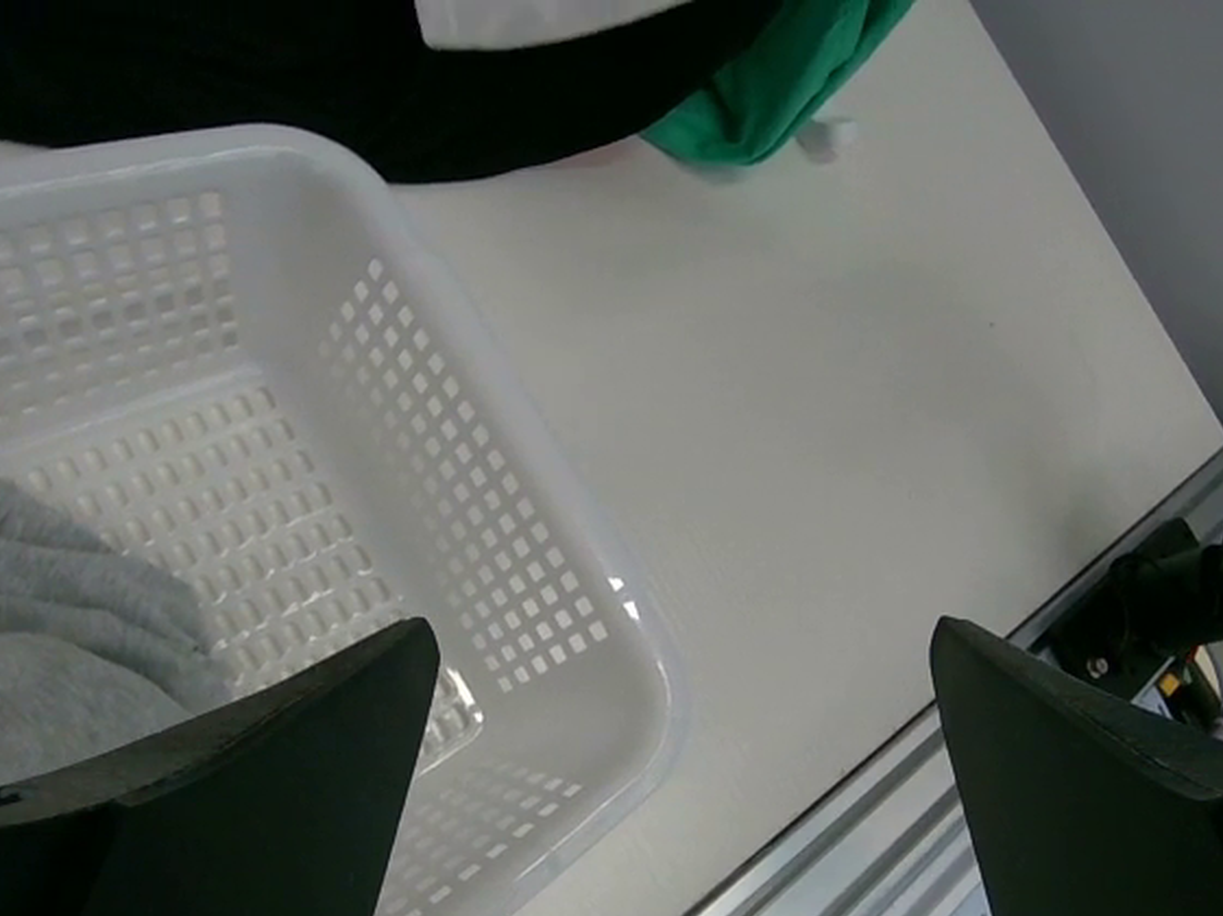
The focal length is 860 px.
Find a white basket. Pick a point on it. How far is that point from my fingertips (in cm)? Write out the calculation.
Where the fingertips would meet: pixel (680, 635), depth ≈ 14.9 cm
White basket: pixel (240, 376), depth ≈ 35.8 cm
Forward = object depth - fingertip depth = 35.8 - 14.9 = 20.9 cm
Right of the fingertips ≈ -18.7 cm
Down from the fingertips ≈ -8.5 cm
Distance = √(forward² + right² + down²) = √(20.9² + (-18.7)² + (-8.5)²) = 29.3 cm
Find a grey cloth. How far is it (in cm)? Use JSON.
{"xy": [101, 664], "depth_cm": 26.1}
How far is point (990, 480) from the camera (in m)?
0.58
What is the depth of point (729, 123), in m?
0.52
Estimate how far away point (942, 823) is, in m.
0.47
